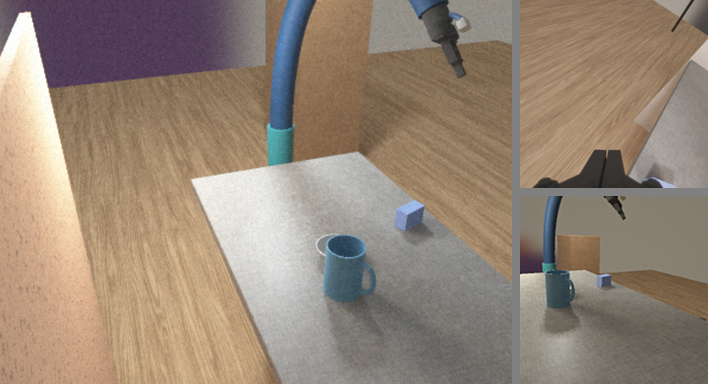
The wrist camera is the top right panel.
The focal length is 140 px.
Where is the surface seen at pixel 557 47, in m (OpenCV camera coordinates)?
(-0.736, -0.604, 1.868)

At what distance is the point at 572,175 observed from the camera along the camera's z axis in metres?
1.104

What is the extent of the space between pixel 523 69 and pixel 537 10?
1228 mm

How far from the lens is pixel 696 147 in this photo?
483 millimetres

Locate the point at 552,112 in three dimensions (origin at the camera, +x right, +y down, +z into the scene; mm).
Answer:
(-577, 177, 1350)

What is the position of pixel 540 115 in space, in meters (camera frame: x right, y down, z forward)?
(-0.665, 0.199, 1.302)

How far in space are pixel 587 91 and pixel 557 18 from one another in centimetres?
141.6

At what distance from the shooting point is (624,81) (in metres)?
1.868

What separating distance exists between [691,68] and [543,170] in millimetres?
1251

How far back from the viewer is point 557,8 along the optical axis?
94.04 inches

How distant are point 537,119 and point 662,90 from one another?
111.5 centimetres

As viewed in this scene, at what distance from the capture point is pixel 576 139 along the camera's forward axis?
1.263m

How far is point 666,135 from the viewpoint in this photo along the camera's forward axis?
478 mm

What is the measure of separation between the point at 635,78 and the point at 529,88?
1.275 metres

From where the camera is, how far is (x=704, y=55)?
798 millimetres

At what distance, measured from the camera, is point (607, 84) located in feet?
5.741

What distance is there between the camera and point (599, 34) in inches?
91.92
